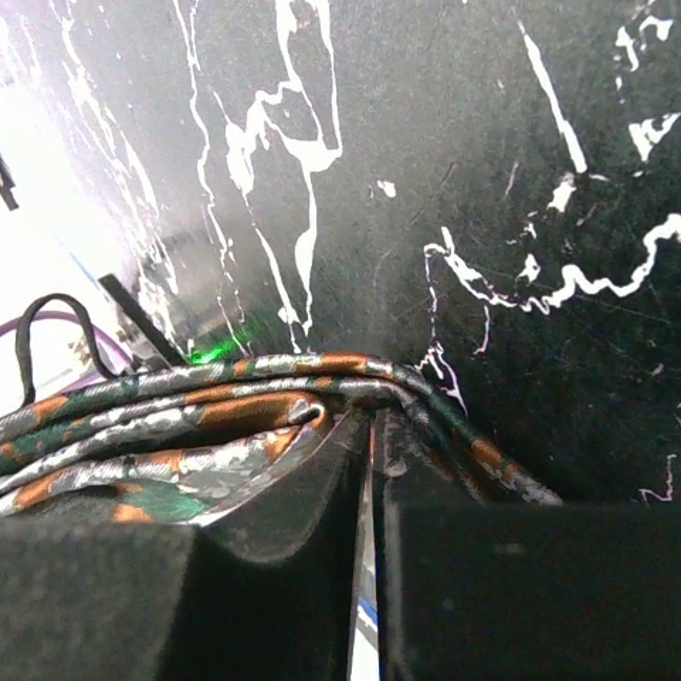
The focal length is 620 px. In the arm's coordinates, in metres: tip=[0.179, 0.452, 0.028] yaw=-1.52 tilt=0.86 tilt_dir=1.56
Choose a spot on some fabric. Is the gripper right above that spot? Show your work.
Fabric: at (173, 440)
Where the gripper would land: (400, 398)
Gap right in the picture ≈ -0.021 m
Gap up in the picture ≈ 0.006 m (measured parallel to the ground, though from here the point appears below the landing spot)
Picture right, in the arm's axes = (cos(yaw), sin(yaw)) = (cos(-1.52), sin(-1.52)) = (0.051, -0.999)
Picture up, in the arm's axes = (-sin(yaw), cos(yaw)) = (0.999, 0.051)
Move = gap right · picture right + gap up · picture up = -0.021 · (0.051, -0.999) + 0.006 · (0.999, 0.051) = (0.005, 0.021) m
New position = tip + move = (0.179, 0.452) + (0.005, 0.021) = (0.184, 0.473) m
Length of the move = √(0.005² + 0.021²) = 0.022 m
Lined up (within 0.02 m)? 0.022 ≥ 0.02, so no
